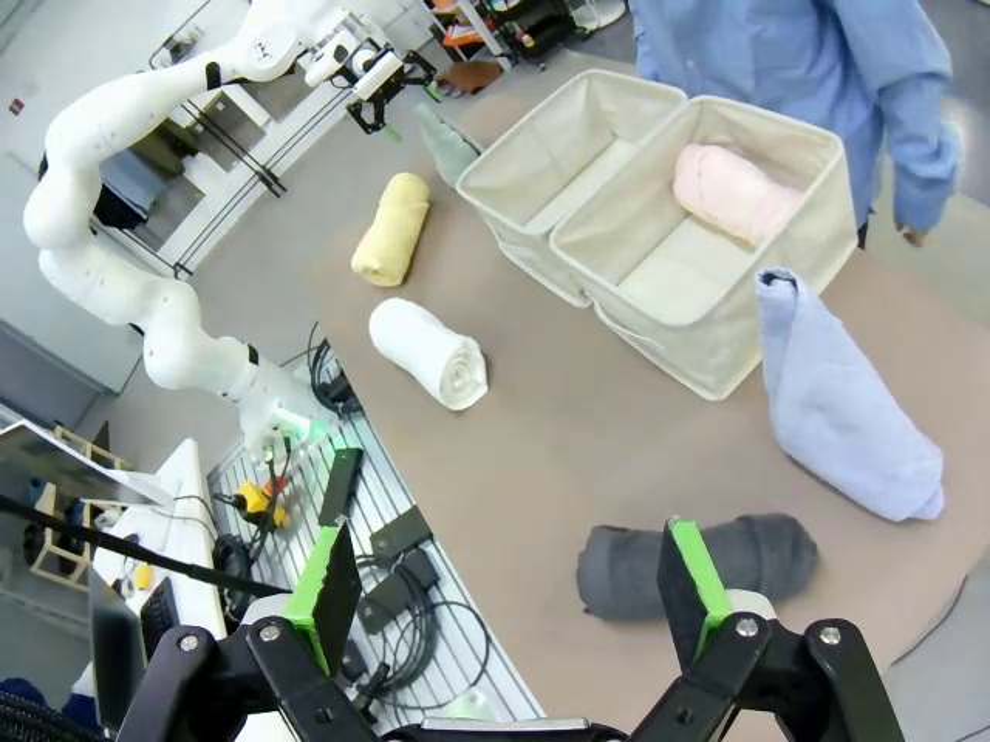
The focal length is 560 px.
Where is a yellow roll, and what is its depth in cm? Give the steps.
Location: (382, 254)
Endpoints: (375, 220), (417, 240)
Apparent size = sqrt((417 - 375)^2 + (240 - 220)^2) = 47 px
Physical size: about 8.1 cm
Depth = focal length * physical size / apparent size = 560 * 8.1 / 47 = 96.5 cm
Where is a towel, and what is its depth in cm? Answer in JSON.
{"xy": [837, 418], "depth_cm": 39.9}
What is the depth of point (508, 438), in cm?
67.4
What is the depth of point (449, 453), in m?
0.711
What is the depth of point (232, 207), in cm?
388.7
